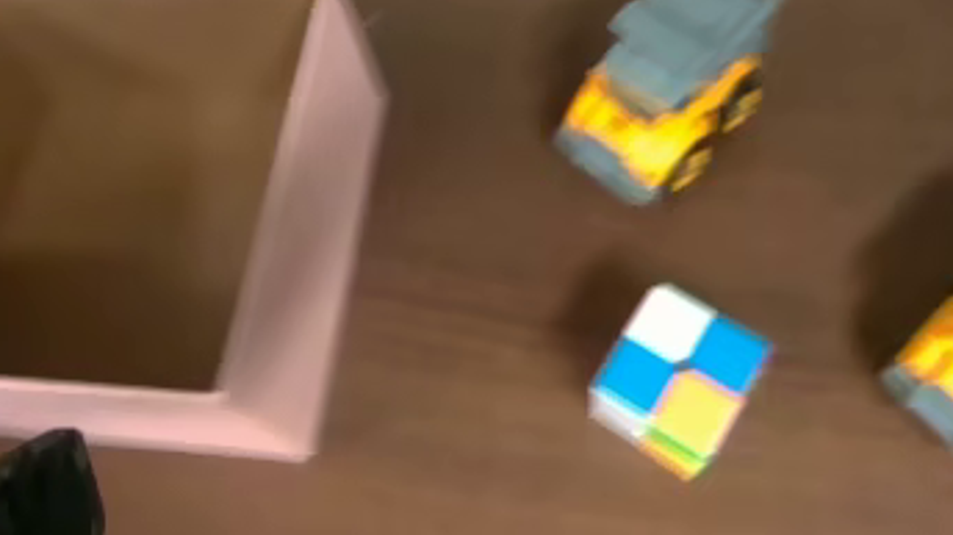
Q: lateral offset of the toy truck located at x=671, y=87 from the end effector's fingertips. 5.8 cm right.
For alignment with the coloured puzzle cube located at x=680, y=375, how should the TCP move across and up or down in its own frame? 5.5 cm right / 14.9 cm down.
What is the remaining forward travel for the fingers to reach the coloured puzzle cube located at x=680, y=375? 20.4 cm.
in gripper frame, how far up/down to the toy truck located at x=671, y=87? 6.5 cm down.
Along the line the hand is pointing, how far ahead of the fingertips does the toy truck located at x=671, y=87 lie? 29.1 cm.
